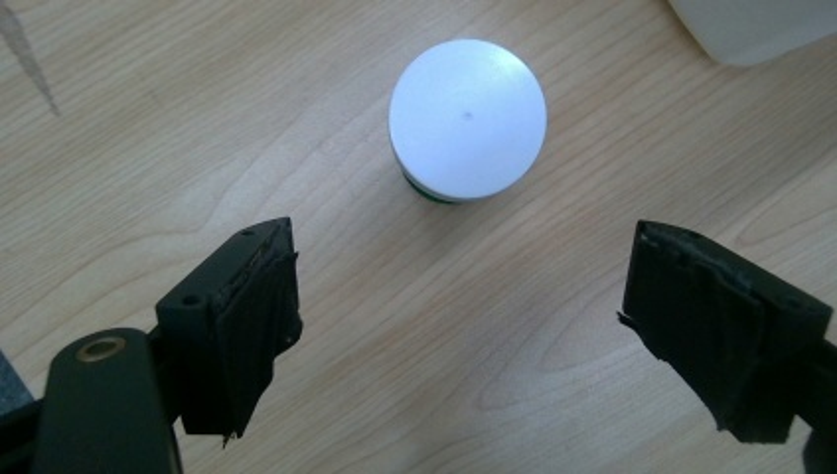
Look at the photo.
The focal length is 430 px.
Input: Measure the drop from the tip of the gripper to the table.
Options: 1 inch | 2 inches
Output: 2 inches
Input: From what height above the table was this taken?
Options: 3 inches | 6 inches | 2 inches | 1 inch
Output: 6 inches
